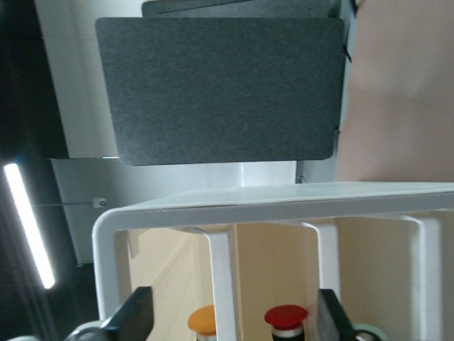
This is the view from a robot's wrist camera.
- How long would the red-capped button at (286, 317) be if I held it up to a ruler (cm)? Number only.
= 3.7
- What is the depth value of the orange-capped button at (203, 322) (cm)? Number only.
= 24.8
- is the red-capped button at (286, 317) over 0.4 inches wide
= Yep
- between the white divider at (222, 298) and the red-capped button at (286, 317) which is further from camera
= red-capped button
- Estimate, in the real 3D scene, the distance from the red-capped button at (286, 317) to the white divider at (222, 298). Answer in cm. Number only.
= 10.7
